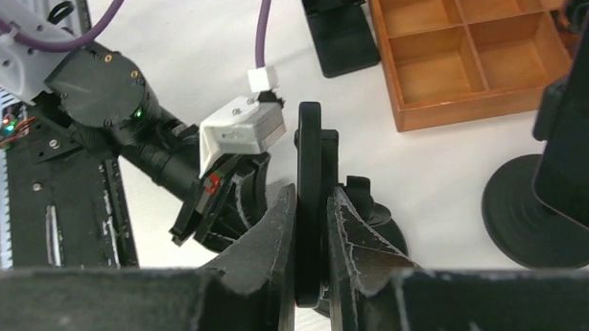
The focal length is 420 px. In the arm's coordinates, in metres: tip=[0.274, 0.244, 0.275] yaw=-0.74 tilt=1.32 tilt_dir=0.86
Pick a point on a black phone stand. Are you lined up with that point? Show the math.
Black phone stand: at (542, 240)
Spot straight below the gripper: (314, 194)
Offset right in the image ≈ 0.173 m
Offset up in the image ≈ 0.033 m (measured in the arm's xy plane; from this camera angle, the point appears below the landing spot)
Image right, in the arm's axes = (cos(yaw), sin(yaw)) = (cos(-0.74), sin(-0.74)) = (0.738, -0.674)
Image up, in the arm's axes = (-sin(yaw), cos(yaw)) = (0.674, 0.738)
Move = offset right * image right + offset up * image up = 0.173 * (0.738, -0.674) + 0.033 * (0.674, 0.738) = (0.150, -0.092) m
New position = tip + move = (0.274, 0.244) + (0.150, -0.092) = (0.424, 0.152) m
Length of the move = sqrt(0.150^2 + (-0.092)^2) = 0.176 m
Lined up (within 0.02 m)? 0.176 >= 0.02, so no
